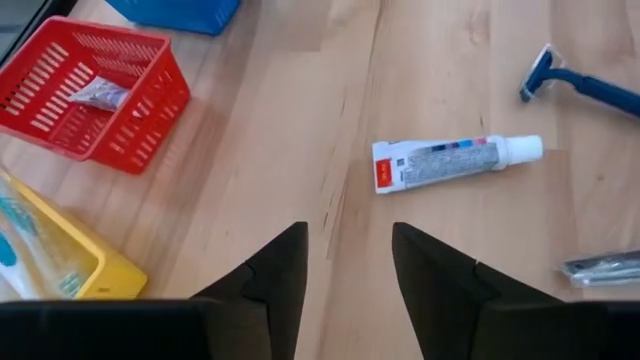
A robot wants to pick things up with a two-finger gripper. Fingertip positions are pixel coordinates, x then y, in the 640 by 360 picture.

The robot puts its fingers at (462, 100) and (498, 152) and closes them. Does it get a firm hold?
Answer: No

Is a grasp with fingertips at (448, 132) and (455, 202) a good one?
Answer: Yes

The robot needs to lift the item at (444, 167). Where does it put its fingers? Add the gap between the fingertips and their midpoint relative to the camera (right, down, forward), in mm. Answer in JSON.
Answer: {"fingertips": [[445, 134], [458, 197]], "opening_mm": 46, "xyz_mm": [85, -12, 212]}

